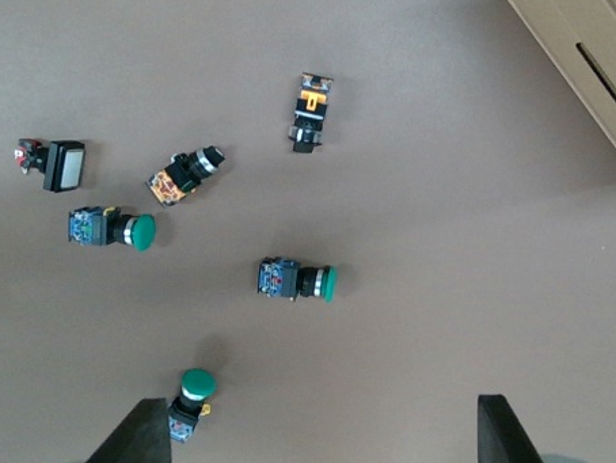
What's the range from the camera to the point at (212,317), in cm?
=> 59.8
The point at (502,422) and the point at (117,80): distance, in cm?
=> 51.9
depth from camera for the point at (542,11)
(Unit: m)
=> 0.433
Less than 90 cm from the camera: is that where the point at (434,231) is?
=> yes
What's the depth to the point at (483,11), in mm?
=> 488
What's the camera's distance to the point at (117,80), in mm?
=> 542
